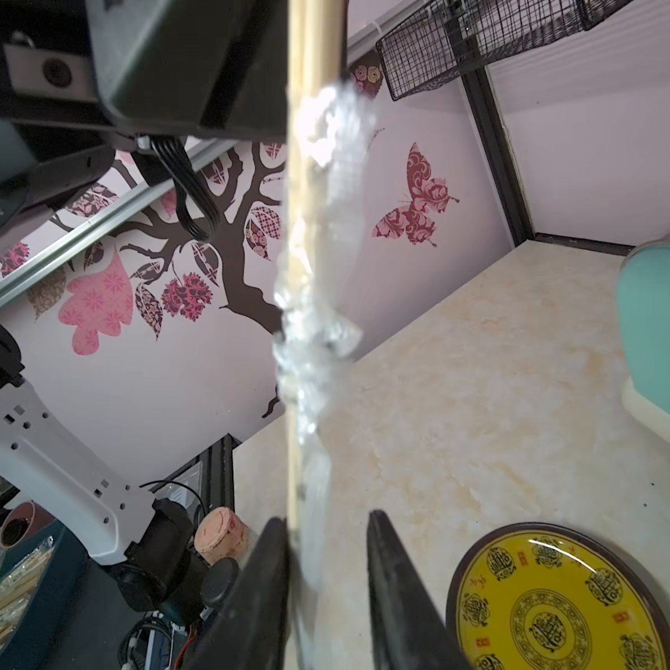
You point straight at the yellow plate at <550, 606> after moving 7.0in right and 9.2in down.
The axial distance from the jaws to the yellow plate is 4.4in.
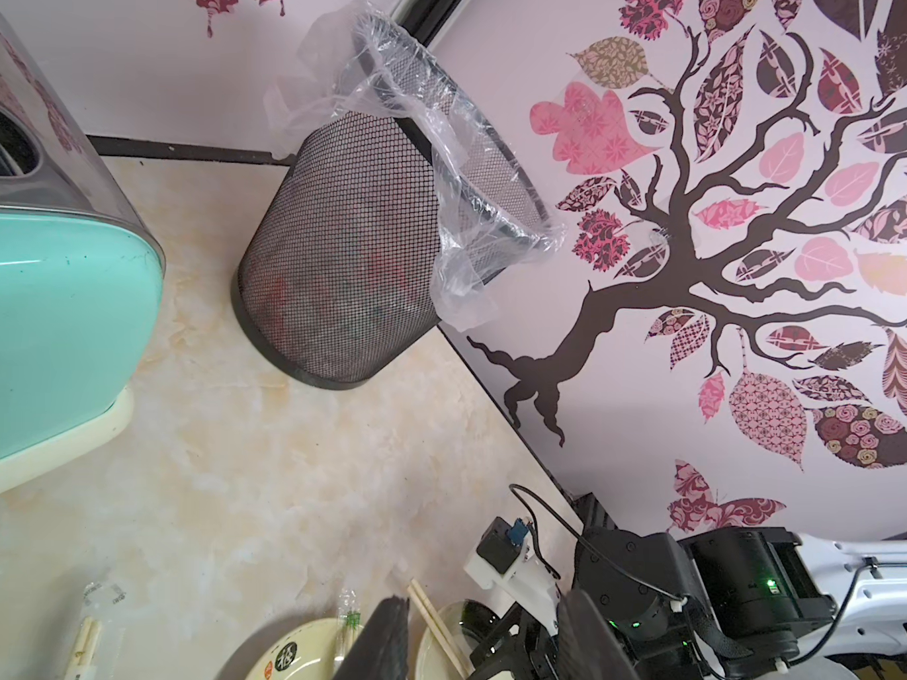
You point straight at the mint toaster after moving 6.7in left and 2.0in up.
The axial distance from the jaws to the mint toaster is 3.7in.
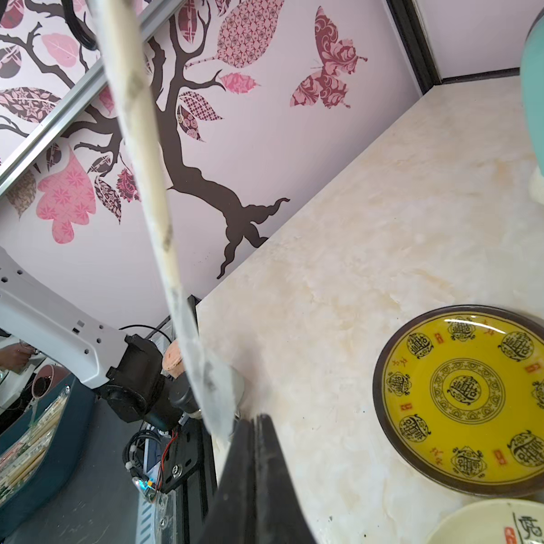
The axial distance from the jaws to the yellow plate at <482, 395> is 4.7in.
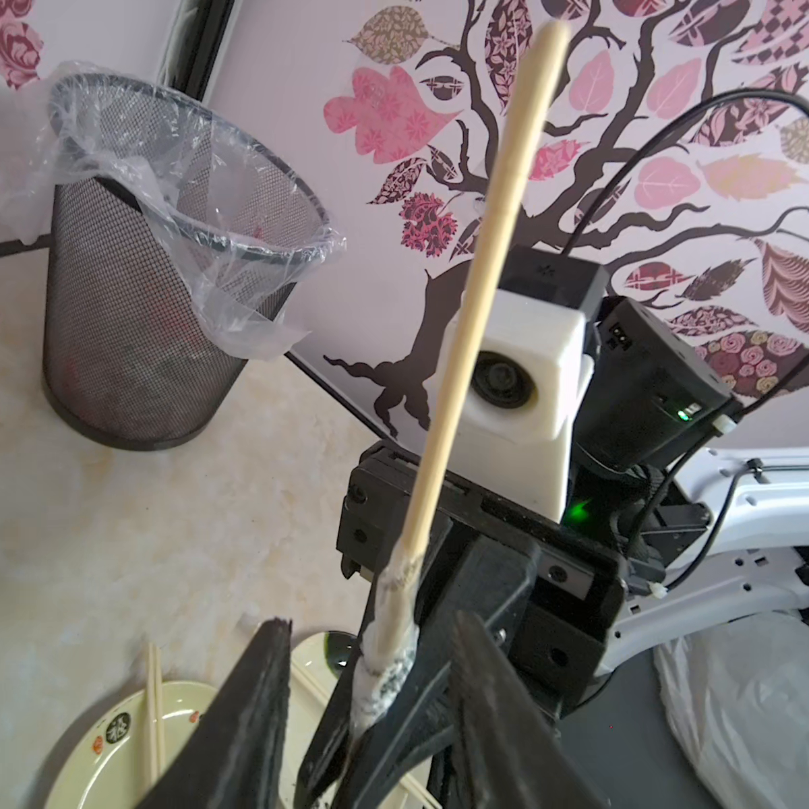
The axial distance from the jaws to the yellow plate at <98, 782> is 3.9in.
